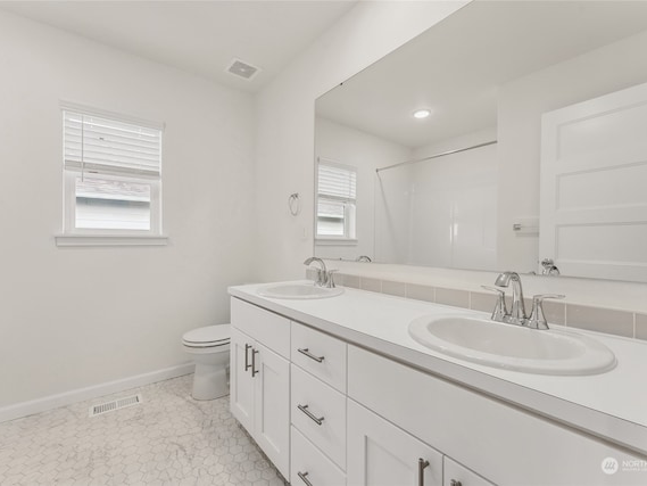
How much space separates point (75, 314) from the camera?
6.52ft

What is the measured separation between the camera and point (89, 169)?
2.03 m

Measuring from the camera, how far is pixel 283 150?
2354 millimetres

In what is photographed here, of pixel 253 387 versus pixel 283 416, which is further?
pixel 253 387

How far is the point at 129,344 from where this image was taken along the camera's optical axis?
2179 mm

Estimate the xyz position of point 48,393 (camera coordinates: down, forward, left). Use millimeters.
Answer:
(974, 1900, 1784)

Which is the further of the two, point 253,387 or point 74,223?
point 74,223

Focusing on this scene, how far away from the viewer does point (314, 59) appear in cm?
205

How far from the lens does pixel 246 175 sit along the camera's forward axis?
8.92 ft

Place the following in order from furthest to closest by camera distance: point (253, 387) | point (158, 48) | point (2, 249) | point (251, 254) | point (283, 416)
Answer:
point (251, 254)
point (158, 48)
point (2, 249)
point (253, 387)
point (283, 416)

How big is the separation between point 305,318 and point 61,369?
76.3 inches

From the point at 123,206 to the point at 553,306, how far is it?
261cm

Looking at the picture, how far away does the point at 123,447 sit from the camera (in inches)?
60.9

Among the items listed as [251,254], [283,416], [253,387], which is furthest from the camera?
[251,254]

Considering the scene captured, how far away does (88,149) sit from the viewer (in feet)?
6.67

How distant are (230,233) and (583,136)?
7.85ft

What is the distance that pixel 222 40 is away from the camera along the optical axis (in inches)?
79.8

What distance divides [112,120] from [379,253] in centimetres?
212

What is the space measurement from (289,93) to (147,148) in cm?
117

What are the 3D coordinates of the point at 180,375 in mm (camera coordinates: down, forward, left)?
(1073, 2388, 1164)

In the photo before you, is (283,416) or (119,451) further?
(119,451)

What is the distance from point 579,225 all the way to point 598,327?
317 mm

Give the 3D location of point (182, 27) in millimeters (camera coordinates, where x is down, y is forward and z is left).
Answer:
(-1398, 1911, 917)
